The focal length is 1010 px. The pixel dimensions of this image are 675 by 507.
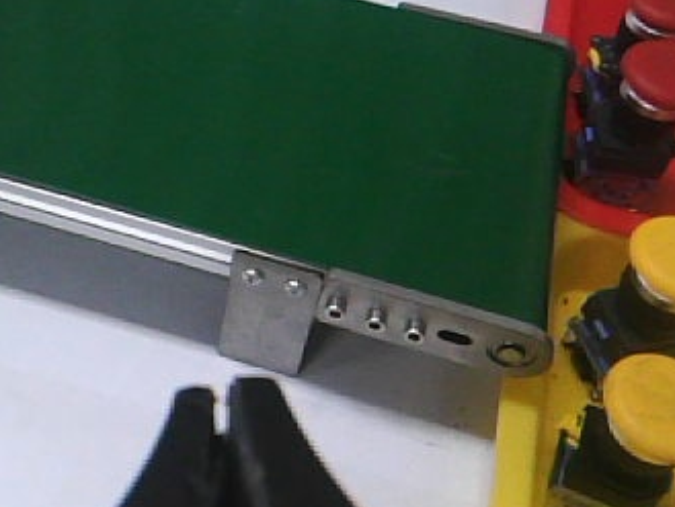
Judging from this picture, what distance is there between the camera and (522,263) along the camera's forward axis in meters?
0.369

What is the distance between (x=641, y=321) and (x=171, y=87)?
0.645 feet

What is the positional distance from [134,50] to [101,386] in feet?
0.444

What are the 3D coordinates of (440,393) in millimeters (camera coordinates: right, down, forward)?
(40, 55, 414)

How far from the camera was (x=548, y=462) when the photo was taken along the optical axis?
0.400 m

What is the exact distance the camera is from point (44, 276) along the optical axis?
0.414m

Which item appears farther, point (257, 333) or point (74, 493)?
point (257, 333)

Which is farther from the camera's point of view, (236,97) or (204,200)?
(236,97)

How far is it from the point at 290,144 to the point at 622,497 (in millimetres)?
169

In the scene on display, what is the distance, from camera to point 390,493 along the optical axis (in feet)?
1.265

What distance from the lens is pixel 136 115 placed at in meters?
0.380

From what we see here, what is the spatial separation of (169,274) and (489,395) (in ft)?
0.455

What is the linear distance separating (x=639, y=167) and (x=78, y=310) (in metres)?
0.249

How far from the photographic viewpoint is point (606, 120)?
0.458 m

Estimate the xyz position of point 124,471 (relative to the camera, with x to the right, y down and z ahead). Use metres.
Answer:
(-0.078, 0.080, 0.372)

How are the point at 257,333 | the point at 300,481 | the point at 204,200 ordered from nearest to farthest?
1. the point at 300,481
2. the point at 204,200
3. the point at 257,333

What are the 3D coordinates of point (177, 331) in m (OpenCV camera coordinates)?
(-0.065, 0.032, 0.410)

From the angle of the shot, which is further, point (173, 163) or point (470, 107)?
point (470, 107)

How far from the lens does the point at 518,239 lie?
14.82 inches

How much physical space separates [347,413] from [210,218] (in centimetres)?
9.9

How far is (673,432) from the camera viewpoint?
0.332 meters

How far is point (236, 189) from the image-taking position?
0.368m

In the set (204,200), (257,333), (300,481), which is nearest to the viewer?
(300,481)
